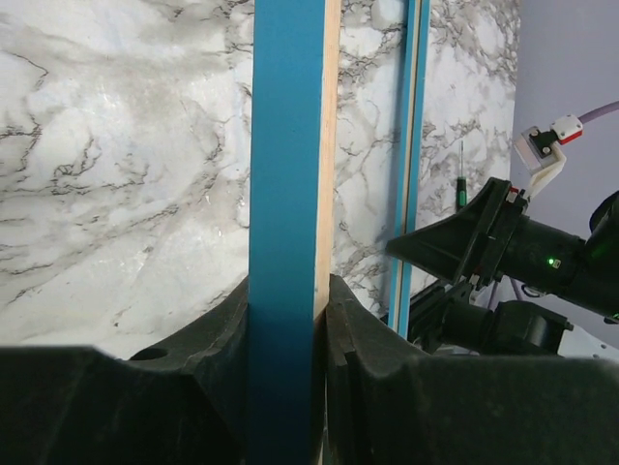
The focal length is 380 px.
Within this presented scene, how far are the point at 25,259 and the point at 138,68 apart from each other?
0.118 meters

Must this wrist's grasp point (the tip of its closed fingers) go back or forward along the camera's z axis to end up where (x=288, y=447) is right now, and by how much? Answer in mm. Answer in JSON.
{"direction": "back", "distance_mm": 49}

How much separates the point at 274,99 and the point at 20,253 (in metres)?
0.171

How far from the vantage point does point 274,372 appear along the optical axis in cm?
10.0

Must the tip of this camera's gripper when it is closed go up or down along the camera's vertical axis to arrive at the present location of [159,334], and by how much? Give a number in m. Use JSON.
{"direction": "down", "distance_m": 0.044}

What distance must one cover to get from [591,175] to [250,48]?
0.636 m

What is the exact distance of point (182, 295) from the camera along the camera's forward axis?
0.253 meters

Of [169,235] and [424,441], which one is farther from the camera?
[169,235]

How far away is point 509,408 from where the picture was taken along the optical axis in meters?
0.031

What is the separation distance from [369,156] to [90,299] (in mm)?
274

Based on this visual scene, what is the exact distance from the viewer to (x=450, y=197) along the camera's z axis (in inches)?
20.63

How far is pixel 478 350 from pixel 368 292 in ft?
0.673

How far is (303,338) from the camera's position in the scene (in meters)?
0.098

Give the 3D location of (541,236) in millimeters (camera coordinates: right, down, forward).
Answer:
(196, 0, 322)

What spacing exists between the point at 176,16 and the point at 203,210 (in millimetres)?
118

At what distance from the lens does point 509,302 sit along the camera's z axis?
480 millimetres

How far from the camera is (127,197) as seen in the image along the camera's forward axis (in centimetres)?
21.8

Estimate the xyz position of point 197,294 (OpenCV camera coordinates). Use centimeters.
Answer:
(-7.9, 4.0, 26.1)

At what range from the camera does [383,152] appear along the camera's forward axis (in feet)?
1.296

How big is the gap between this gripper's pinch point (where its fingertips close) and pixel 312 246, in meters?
0.058

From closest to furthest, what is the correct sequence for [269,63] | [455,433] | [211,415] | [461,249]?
[455,433]
[211,415]
[269,63]
[461,249]

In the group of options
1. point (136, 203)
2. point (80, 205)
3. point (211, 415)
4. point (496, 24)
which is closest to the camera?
point (211, 415)

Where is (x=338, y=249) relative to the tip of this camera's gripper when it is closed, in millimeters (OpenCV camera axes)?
(31, -7, 214)

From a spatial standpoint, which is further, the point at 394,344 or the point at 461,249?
the point at 461,249

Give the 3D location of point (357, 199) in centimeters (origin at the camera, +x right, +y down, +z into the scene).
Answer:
(4.5, -3.8, 37.5)

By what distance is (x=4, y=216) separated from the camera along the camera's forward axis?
17.9 centimetres
